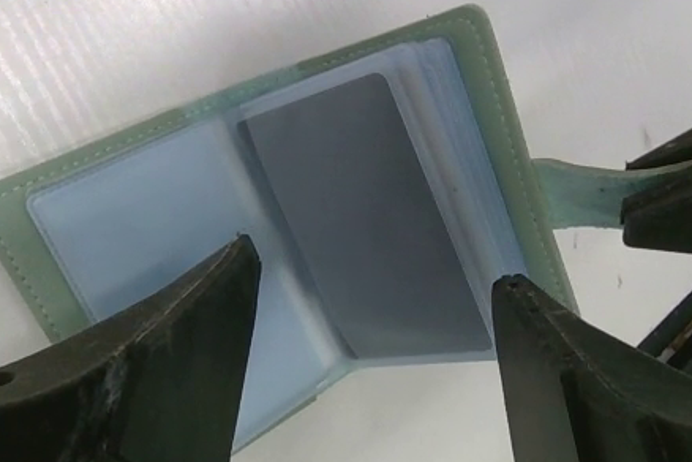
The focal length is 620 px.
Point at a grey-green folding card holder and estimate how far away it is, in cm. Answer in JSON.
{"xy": [370, 163], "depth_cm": 16.6}
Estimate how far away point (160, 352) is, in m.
0.09
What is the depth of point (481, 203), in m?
0.16
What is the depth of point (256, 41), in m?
0.19
